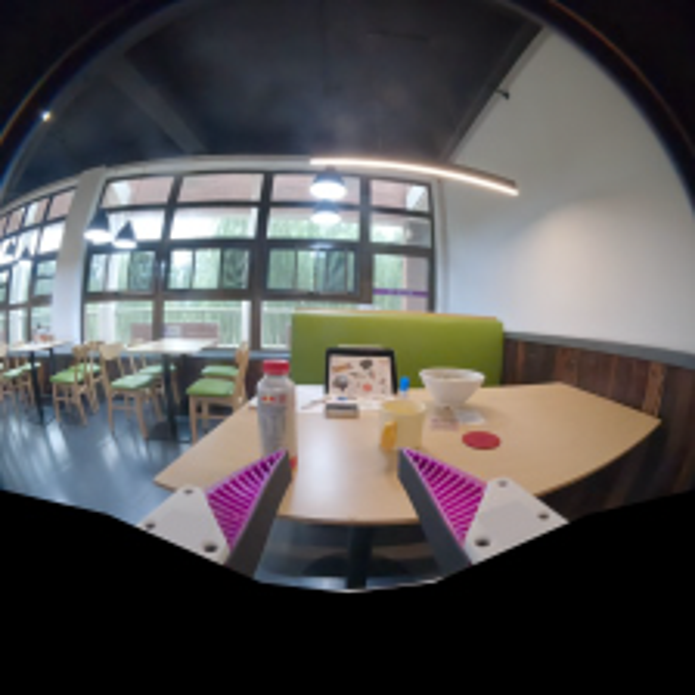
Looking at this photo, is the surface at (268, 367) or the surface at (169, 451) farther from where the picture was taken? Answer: the surface at (169, 451)
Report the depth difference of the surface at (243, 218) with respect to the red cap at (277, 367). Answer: Roughly 7.2 ft farther from the camera.
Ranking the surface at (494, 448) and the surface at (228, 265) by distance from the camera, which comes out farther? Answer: That's the surface at (228, 265).
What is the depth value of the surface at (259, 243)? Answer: The depth is 8.7 ft.
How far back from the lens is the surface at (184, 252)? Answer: I'd say 8.2 ft.
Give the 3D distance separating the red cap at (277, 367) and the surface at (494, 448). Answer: Roughly 1.4 ft in a straight line.
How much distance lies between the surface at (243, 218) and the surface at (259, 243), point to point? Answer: The distance is about 1.2 ft.
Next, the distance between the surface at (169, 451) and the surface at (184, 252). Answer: ~6.9 ft
